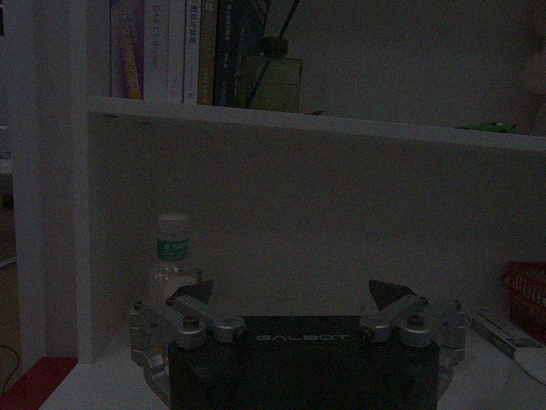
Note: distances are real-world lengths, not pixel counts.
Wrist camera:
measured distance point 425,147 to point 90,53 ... 49.9 centimetres
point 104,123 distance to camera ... 43.3 centimetres
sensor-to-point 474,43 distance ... 62.0 centimetres
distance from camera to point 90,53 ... 38.6 centimetres
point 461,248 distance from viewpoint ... 69.0 centimetres
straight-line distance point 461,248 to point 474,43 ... 39.7 centimetres
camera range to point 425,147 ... 55.6 centimetres
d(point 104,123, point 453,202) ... 63.4 centimetres
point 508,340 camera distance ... 56.0 centimetres
